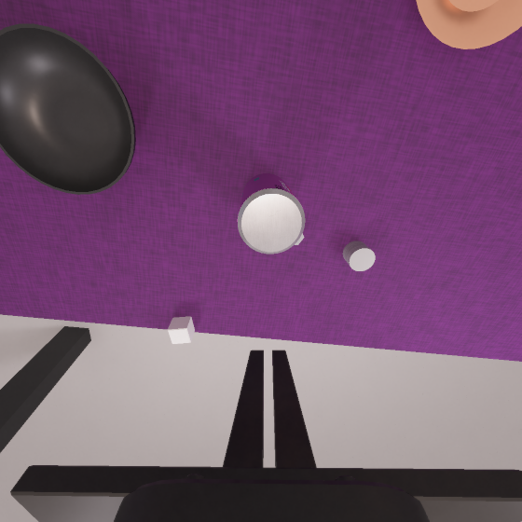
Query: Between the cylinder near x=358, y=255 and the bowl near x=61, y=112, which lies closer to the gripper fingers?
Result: the cylinder
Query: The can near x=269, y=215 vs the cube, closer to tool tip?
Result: the can
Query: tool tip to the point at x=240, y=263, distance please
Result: about 284 millimetres
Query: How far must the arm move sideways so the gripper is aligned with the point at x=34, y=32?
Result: left: 223 millimetres
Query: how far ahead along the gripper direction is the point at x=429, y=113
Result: about 276 millimetres
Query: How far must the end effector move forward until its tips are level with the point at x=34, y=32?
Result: about 221 millimetres
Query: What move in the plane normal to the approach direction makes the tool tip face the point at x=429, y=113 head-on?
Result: right: 201 millimetres, then up: 114 millimetres
